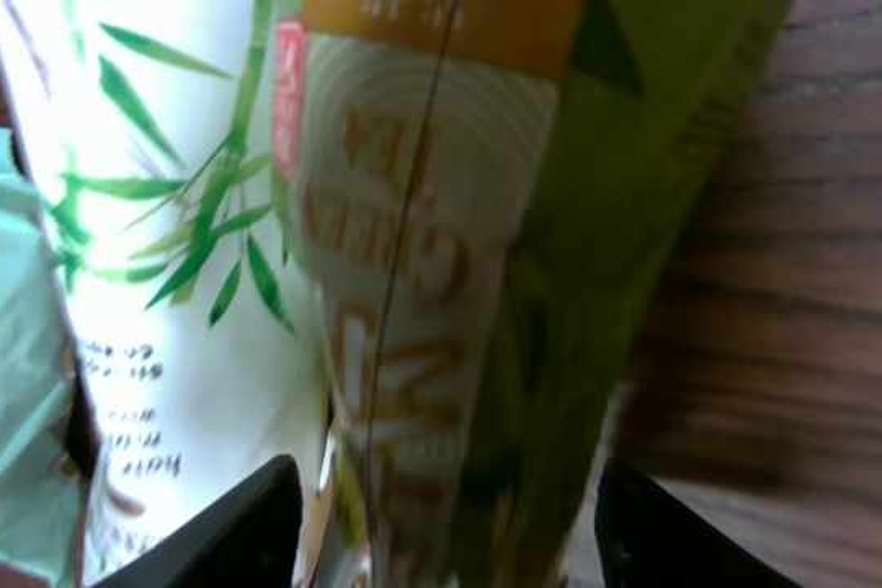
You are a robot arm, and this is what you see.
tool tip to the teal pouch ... 123mm
